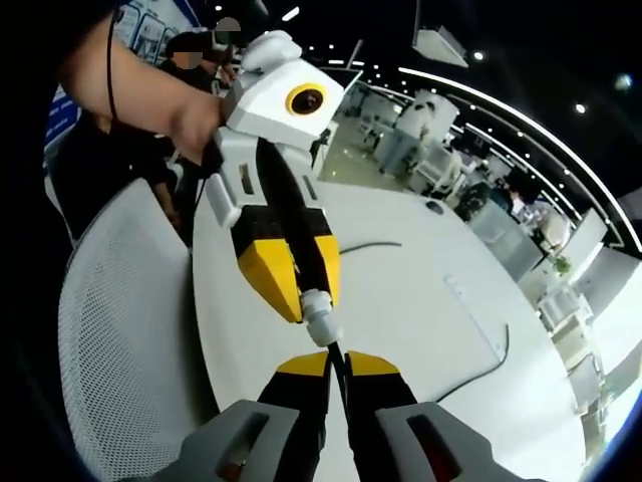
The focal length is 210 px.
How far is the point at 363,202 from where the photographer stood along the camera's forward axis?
67.2 cm

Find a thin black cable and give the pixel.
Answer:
[338, 353]

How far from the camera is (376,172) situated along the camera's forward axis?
3.367 meters

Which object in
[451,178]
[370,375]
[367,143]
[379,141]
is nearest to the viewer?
[370,375]

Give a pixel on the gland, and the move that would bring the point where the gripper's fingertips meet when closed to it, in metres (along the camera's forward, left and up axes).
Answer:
[319, 310], offset (-0.014, 0.010, 0.029)

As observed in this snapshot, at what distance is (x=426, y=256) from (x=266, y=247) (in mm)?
565

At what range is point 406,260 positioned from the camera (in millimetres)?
522

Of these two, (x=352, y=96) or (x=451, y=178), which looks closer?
(x=451, y=178)

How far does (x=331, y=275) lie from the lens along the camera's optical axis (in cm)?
13.1

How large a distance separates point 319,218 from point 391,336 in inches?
11.18

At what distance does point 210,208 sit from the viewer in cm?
40.8

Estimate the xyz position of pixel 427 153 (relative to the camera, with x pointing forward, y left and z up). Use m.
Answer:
(2.609, -1.404, 1.396)

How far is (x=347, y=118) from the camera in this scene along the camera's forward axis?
4494 millimetres

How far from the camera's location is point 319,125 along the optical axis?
13.8 cm

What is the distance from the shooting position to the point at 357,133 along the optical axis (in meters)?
4.305

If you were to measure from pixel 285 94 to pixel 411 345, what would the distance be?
1.298 feet

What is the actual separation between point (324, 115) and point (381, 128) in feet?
14.901

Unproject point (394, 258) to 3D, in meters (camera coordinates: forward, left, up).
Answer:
(0.510, -0.159, -0.021)

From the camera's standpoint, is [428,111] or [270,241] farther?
[428,111]
